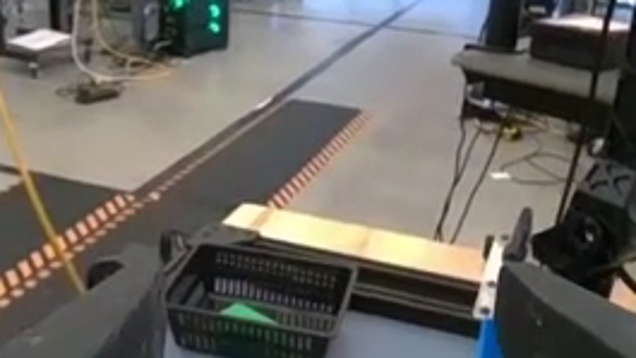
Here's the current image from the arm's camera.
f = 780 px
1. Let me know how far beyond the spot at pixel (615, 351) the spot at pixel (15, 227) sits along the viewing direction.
Subtracting the depth of the spot at pixel (615, 351) from that of the spot at pixel (15, 227) gives 262 centimetres.
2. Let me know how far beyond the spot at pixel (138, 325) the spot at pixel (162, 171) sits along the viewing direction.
Subtracting the depth of the spot at pixel (138, 325) from that of the spot at pixel (162, 171) gives 320 centimetres.
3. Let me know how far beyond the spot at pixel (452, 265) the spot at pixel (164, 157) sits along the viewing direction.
Subtracting the depth of the spot at pixel (452, 265) from that of the spot at pixel (164, 157) gives 260 centimetres.
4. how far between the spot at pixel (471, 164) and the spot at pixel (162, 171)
A string stretched from the spot at pixel (471, 164) to the spot at pixel (162, 171) would measure 137 centimetres.
